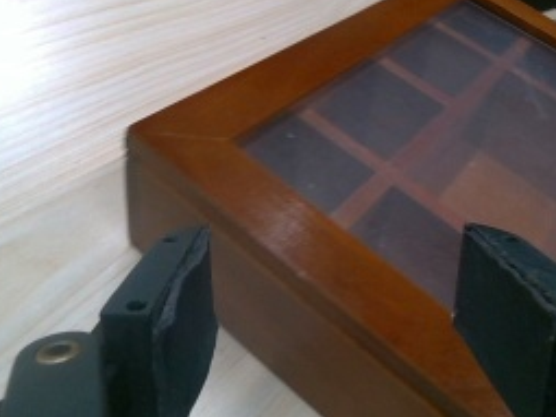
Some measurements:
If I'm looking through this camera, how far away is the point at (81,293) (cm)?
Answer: 18 cm, roughly.
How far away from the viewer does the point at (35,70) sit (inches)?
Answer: 10 in.
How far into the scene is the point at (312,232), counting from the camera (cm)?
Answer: Its depth is about 15 cm.
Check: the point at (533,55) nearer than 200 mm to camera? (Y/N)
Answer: N
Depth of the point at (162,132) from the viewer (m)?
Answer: 0.16 m from the camera.
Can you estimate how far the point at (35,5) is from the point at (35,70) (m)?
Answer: 0.06 m or so.
